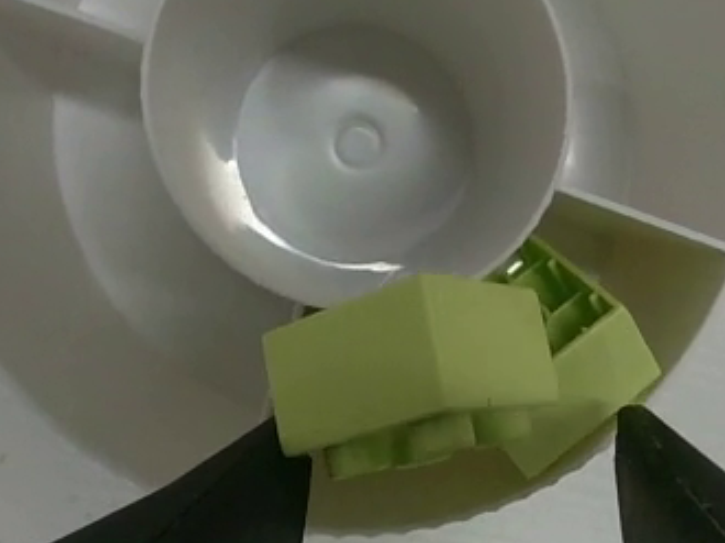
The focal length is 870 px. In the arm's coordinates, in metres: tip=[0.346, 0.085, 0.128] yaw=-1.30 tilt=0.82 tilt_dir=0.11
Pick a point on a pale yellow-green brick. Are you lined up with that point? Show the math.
Pale yellow-green brick: at (411, 359)
Spot straight below the gripper: (461, 428)
Error right in the image ~ -0.010 m
Error up in the image ~ 0.015 m
Image right, in the arm's axes = (cos(yaw), sin(yaw)) = (cos(-1.30), sin(-1.30)) = (0.267, -0.964)
Image up, in the arm's axes = (-sin(yaw), cos(yaw)) = (0.964, 0.267)
Move = error right * image right + error up * image up = -0.010 * (0.267, -0.964) + 0.015 * (0.964, 0.267) = (0.012, 0.014) m
Target = tip + move = (0.346, 0.085) + (0.012, 0.014) = (0.358, 0.099) m
Length of the move = sqrt(0.012**2 + 0.014**2) = 0.018 m
Lined up (within 0.02 m)? 0.018 < 0.02, so yes
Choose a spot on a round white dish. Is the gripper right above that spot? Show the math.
Round white dish: at (664, 47)
Spot straight below the gripper: (461, 428)
Error right in the image ~ 0.047 m
Error up in the image ~ 0.072 m
Image right, in the arm's axes = (cos(yaw), sin(yaw)) = (cos(-1.30), sin(-1.30)) = (0.267, -0.964)
Image up, in the arm's axes = (-sin(yaw), cos(yaw)) = (0.964, 0.267)
Move = error right * image right + error up * image up = 0.047 * (0.267, -0.964) + 0.072 * (0.964, 0.267) = (0.082, -0.026) m
Target = tip + move = (0.346, 0.085) + (0.082, -0.026) = (0.428, 0.059) m
Length of the move = sqrt(0.082**2 + (-0.026)**2) = 0.086 m
Lined up (within 0.02 m)? 0.086 >= 0.02, so no
